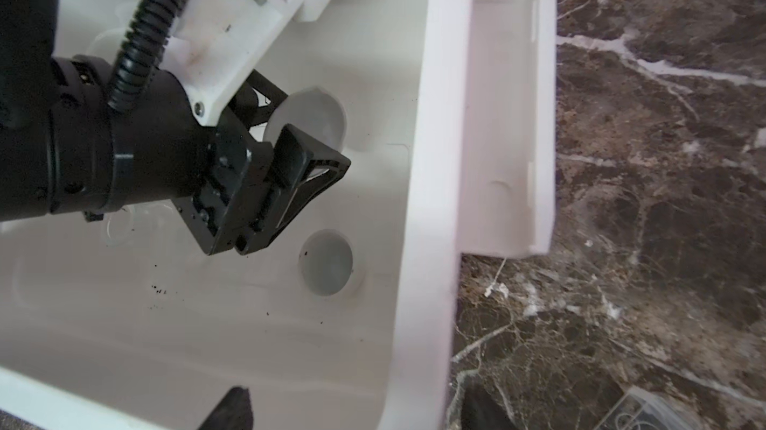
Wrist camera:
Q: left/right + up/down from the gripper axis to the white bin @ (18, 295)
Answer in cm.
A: left: 22.6cm; down: 7.6cm
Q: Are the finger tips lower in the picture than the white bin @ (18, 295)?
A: yes
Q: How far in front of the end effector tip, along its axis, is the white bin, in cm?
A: 13.3cm
